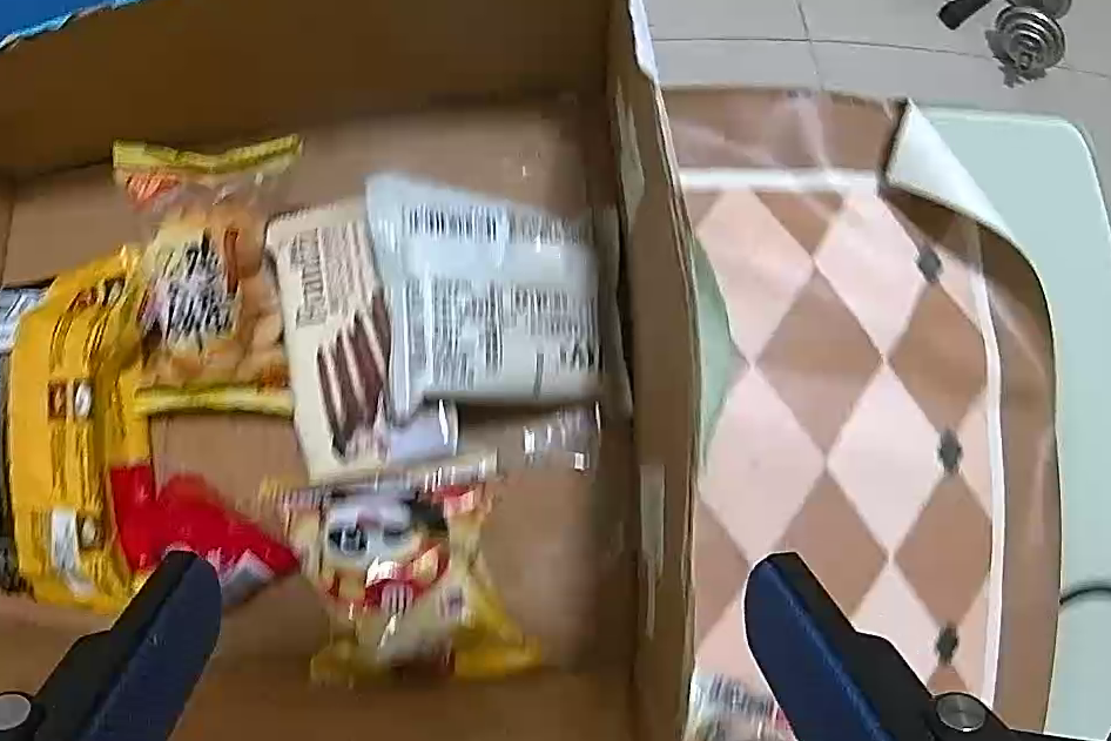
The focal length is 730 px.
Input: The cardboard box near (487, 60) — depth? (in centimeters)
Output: 26.9 cm
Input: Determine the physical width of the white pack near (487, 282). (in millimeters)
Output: 75 mm
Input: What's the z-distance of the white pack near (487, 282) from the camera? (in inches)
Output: 9.6 in
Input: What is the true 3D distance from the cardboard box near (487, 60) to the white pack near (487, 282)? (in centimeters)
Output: 9.6 cm
